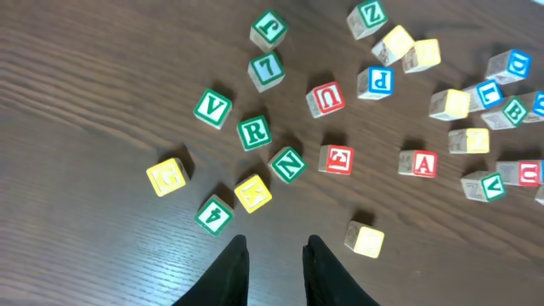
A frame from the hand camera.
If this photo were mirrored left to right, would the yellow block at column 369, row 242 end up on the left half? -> yes
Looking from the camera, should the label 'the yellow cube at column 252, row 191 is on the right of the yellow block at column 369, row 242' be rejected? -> yes
